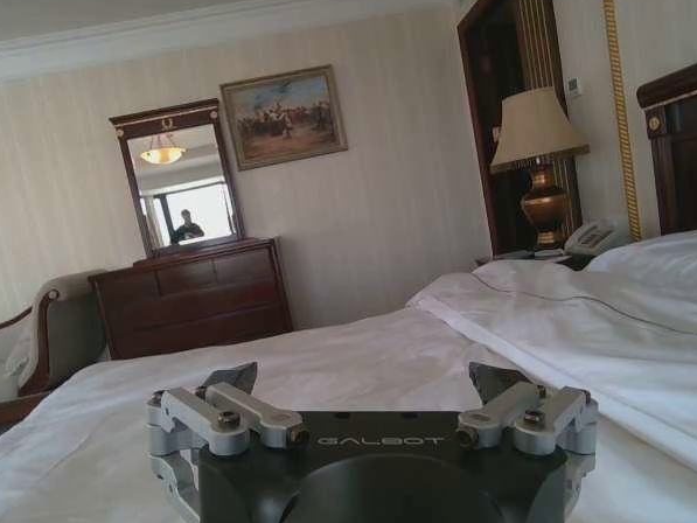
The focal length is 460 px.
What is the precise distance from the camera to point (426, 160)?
10.978ft

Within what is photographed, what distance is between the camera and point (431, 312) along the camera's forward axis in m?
1.334

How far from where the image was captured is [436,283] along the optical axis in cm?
153.5

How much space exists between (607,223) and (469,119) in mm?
1741

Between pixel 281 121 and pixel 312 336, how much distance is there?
2262mm

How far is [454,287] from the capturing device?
1401 mm

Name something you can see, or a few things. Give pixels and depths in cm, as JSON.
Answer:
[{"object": "sheet", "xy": [360, 351], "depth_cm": 107.4}]

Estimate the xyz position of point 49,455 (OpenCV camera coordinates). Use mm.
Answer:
(-528, 344, 791)

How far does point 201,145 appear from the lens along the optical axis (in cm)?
314.4

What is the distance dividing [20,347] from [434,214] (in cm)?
285.9

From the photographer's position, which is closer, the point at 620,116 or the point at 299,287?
the point at 620,116

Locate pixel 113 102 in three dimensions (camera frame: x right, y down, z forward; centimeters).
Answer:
(-160.8, -109.4, 310.5)

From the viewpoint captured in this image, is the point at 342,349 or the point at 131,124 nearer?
the point at 342,349

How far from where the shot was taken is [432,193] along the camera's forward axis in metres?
3.371

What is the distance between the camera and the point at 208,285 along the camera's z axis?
280.4cm

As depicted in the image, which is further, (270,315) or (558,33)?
(270,315)

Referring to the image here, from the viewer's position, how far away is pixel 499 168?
7.110 feet

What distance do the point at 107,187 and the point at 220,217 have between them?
2.620 feet
